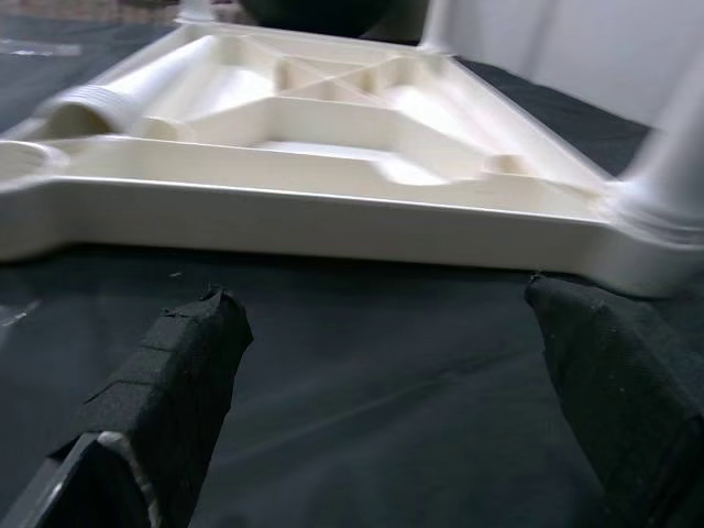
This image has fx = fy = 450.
Prompt: Which one is deeper in the image, point (224, 393) or point (473, 299)?
Options: point (224, 393) | point (473, 299)
Response: point (473, 299)

Prompt: If you measured from the camera, would point (356, 263) or point (341, 378) be closer?
Options: point (341, 378) | point (356, 263)
Response: point (341, 378)

Prompt: Checking: how far is point (490, 130) from my camera right now?
Options: 39.8 centimetres | 75.2 centimetres | 21.1 centimetres
Response: 39.8 centimetres

